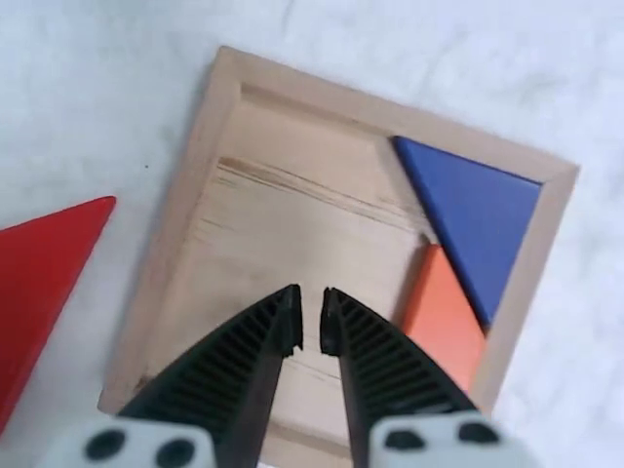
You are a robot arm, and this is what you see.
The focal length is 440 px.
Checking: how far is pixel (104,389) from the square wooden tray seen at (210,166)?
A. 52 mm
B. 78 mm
B. 78 mm
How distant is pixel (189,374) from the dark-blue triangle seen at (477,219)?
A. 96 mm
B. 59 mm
A. 96 mm
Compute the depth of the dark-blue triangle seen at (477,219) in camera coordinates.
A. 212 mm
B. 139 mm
B. 139 mm
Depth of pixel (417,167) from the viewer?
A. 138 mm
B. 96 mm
A. 138 mm
